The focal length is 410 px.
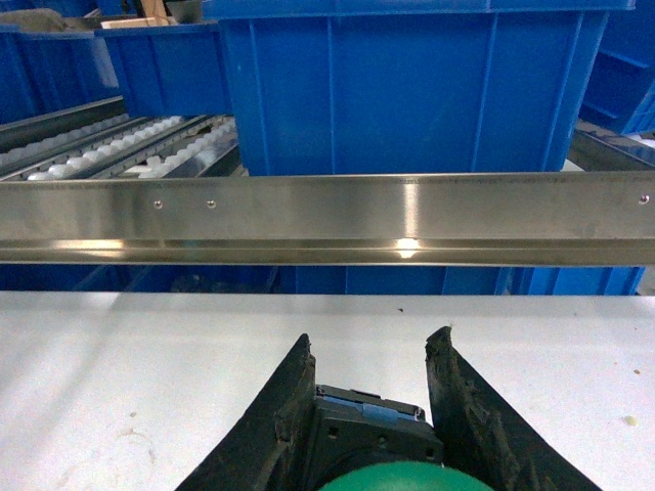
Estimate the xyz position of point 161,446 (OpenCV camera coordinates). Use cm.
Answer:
(-15.6, 17.8, 37.0)

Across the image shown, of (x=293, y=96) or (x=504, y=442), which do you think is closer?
(x=504, y=442)

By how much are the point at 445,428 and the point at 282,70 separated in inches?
13.69

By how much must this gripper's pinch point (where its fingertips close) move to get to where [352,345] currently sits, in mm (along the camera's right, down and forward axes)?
(12, 82, 351)

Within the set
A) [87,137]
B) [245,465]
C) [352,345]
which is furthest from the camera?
[87,137]

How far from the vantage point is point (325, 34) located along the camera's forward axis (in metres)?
0.345

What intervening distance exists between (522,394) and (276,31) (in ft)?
1.320

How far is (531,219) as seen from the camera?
1.291ft

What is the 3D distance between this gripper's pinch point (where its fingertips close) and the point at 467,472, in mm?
35

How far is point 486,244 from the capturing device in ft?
1.368

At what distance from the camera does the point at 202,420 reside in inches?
15.31

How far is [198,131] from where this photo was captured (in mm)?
847

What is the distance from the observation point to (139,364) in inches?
17.60

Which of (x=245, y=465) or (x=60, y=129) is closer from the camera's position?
(x=245, y=465)

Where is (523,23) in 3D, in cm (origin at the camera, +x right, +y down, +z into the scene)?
(15.4, -18.5, 33.3)

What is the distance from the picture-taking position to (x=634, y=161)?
42.2 centimetres

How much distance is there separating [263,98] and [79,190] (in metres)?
0.213

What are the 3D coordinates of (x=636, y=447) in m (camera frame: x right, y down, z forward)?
(0.260, 0.171, 0.352)

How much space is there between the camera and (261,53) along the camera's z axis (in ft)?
1.172

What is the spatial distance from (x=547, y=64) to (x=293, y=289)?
24.68 inches

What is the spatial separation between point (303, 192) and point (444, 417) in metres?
0.327

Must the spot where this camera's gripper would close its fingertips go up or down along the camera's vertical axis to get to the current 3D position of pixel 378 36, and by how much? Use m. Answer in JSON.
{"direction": "up", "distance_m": 0.202}

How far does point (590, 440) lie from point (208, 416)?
34.7 centimetres

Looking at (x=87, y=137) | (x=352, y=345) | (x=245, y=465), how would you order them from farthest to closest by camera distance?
(x=87, y=137) → (x=352, y=345) → (x=245, y=465)

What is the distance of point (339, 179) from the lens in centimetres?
38.4

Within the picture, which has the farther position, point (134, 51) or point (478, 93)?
point (134, 51)

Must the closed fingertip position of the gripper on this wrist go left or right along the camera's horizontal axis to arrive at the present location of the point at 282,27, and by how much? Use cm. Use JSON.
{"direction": "left", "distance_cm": 5.1}
